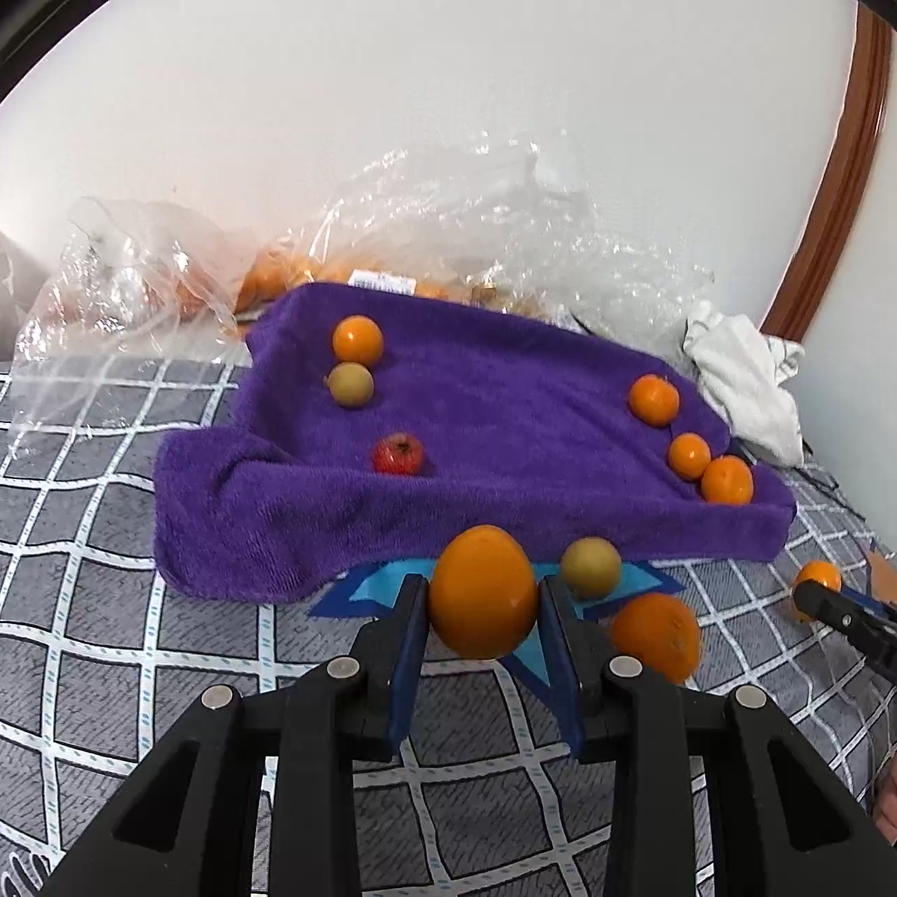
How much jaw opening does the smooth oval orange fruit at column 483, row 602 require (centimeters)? 2.9 cm
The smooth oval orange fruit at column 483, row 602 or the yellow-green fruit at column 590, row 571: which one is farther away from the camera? the yellow-green fruit
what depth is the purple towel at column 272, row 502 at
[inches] 5.0 in
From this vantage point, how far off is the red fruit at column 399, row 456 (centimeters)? 18.0 cm
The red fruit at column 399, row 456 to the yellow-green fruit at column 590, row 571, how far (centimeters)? 9.5 cm
